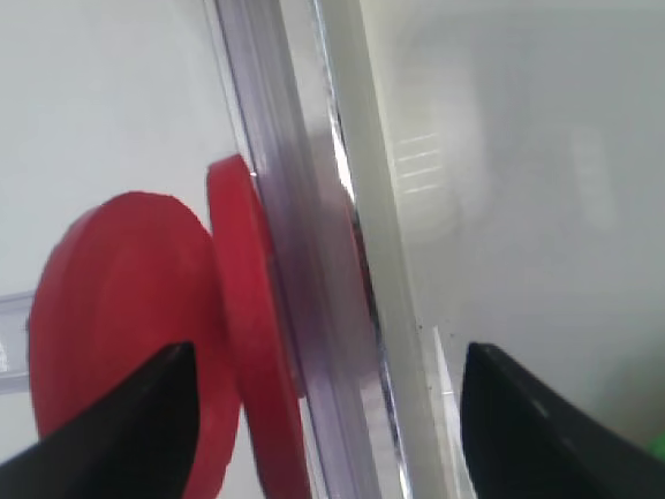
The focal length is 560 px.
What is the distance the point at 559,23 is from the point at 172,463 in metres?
0.140

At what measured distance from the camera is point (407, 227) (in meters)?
0.167

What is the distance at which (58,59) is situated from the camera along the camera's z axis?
0.581 ft

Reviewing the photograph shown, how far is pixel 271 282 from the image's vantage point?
0.106 meters

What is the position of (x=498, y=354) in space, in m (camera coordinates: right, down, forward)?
(0.032, 0.020, 0.111)

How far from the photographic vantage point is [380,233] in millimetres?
168

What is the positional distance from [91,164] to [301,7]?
0.084 meters

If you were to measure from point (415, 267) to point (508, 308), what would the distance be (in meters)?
0.030

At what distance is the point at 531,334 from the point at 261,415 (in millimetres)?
99

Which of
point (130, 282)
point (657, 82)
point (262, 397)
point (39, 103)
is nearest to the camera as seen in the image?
point (262, 397)

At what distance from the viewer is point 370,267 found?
0.561 feet

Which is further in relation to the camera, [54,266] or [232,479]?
[232,479]

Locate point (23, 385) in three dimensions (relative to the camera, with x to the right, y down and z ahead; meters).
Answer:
(-0.112, 0.049, 0.205)

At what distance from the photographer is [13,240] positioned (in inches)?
7.61

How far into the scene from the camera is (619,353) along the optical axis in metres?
0.165

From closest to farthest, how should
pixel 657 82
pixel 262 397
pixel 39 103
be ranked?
pixel 262 397 < pixel 657 82 < pixel 39 103

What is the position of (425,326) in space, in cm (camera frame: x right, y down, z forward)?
(2.8, 2.3, 17.2)

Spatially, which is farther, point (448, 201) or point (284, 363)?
point (448, 201)

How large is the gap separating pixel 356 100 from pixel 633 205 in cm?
8.1

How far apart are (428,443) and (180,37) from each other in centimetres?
14.5

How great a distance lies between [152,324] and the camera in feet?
0.423

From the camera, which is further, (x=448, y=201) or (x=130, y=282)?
(x=448, y=201)

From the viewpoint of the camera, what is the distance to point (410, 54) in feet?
0.518
